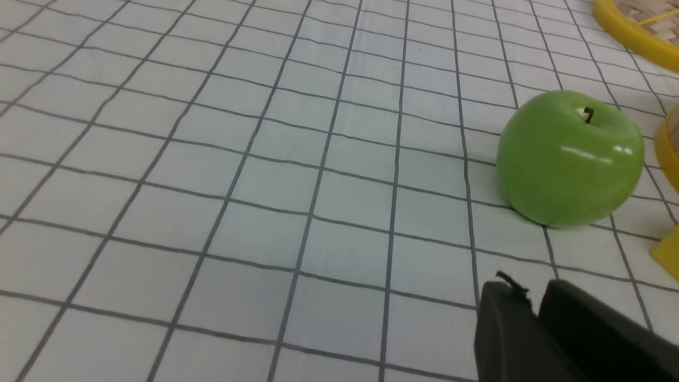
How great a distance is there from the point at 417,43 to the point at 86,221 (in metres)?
0.316

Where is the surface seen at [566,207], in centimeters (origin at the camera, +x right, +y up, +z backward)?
(12.7, -0.6, -27.3)

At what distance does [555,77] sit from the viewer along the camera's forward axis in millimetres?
439

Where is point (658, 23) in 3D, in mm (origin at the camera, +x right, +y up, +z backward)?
(342, 188, -519)

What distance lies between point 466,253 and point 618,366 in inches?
7.35

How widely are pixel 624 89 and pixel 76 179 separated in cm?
45.7

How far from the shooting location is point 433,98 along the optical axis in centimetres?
37.7

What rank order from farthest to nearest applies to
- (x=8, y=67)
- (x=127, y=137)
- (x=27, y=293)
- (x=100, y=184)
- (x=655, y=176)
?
(x=655, y=176), (x=8, y=67), (x=127, y=137), (x=100, y=184), (x=27, y=293)

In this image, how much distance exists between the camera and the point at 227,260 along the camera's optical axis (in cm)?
23.8

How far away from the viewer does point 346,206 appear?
27.9cm

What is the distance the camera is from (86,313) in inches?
8.14

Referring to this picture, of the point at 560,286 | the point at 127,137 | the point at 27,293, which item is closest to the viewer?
the point at 560,286

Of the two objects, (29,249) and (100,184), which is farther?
(100,184)

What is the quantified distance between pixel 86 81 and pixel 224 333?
0.675ft

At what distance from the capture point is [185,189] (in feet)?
0.872

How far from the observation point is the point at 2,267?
0.703ft

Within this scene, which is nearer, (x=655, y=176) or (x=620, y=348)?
(x=620, y=348)

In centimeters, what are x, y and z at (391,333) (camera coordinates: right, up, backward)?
(2.3, -6.5, -22.6)

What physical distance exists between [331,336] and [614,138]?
0.182 meters

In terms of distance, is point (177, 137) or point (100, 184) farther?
point (177, 137)

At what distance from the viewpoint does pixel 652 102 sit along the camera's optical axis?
440 millimetres

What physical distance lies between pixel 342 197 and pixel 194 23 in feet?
0.704

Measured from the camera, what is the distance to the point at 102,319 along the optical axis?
0.207 m
